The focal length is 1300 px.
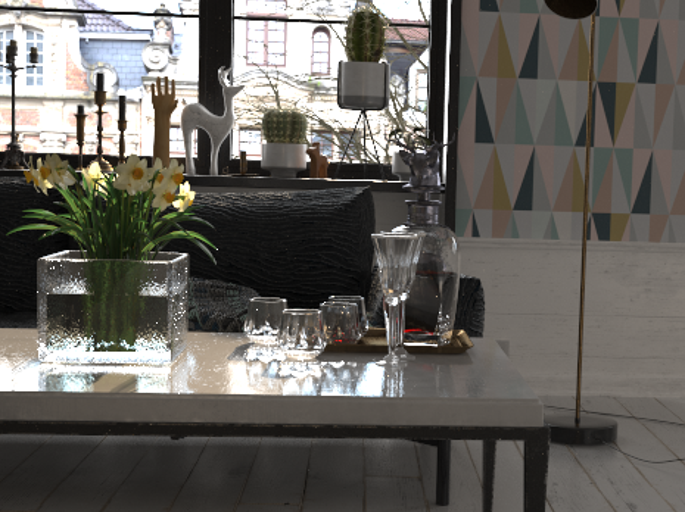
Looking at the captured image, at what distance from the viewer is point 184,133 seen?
16.2ft

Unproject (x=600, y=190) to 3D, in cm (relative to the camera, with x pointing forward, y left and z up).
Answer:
(486, -97, 25)

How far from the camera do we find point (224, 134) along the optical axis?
4.94 metres

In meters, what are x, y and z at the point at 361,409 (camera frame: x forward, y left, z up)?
(1.95, -0.03, -0.23)

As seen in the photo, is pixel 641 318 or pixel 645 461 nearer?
pixel 645 461

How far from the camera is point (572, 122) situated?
484cm

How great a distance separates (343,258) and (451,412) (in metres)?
1.87

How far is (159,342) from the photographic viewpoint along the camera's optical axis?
2.22 meters

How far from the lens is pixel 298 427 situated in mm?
1940

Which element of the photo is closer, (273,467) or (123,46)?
(273,467)

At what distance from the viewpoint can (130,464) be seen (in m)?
3.71

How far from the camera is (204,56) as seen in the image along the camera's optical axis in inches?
198

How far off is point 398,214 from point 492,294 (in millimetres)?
539

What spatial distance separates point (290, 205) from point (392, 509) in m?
1.01

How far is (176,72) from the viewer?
35617 mm

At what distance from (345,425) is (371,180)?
10.4 ft

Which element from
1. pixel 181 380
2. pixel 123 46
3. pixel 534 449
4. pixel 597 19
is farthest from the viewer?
pixel 123 46

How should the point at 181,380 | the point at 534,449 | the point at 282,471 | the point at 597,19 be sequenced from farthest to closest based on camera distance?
the point at 597,19 → the point at 282,471 → the point at 181,380 → the point at 534,449

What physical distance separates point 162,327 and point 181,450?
1743 millimetres

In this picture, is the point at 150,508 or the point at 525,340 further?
the point at 525,340

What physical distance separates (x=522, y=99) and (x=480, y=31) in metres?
0.29

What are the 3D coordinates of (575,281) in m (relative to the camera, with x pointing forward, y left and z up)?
(4.88, -0.88, -0.10)

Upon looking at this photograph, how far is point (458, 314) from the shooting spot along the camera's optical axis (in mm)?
3248
